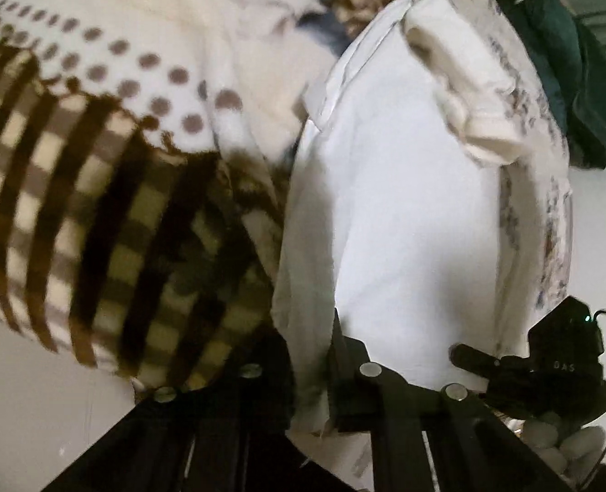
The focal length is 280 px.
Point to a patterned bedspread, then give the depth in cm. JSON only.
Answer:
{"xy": [131, 84], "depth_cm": 10.2}

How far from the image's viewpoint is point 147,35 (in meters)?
0.100

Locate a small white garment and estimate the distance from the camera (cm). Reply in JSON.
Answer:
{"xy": [405, 216], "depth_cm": 19.0}

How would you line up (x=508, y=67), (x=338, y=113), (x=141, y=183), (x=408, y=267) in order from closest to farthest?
(x=141, y=183)
(x=338, y=113)
(x=408, y=267)
(x=508, y=67)

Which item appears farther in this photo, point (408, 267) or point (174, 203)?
point (408, 267)

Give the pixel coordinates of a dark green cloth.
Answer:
(579, 84)

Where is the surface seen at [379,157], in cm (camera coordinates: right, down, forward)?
(5.2, -6.0, 17.9)

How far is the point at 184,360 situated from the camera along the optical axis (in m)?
0.124

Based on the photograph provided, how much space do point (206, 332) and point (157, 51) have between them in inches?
5.83

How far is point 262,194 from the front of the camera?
14.0 centimetres

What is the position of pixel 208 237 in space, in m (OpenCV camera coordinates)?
(-0.045, -0.004, 0.127)

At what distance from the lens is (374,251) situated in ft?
0.582

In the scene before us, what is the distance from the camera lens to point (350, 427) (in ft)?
0.217

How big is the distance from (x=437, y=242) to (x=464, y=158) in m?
0.098

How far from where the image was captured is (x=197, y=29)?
114mm

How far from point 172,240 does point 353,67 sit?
156 mm

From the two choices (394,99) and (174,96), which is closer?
(174,96)

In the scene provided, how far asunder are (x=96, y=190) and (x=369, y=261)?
160 mm

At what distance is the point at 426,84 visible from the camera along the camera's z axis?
0.677 feet

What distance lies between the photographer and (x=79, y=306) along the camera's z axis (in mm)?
98
